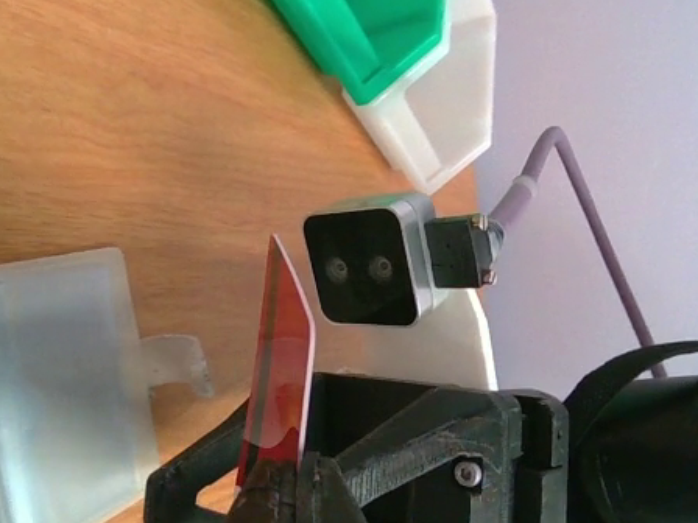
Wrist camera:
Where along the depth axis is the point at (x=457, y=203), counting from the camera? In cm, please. 67.3
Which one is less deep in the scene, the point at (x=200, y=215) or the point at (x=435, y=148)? point at (x=200, y=215)
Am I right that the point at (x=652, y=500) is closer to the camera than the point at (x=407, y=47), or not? Yes.
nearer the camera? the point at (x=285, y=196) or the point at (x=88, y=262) point at (x=88, y=262)
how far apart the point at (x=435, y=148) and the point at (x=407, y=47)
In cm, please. 11.7
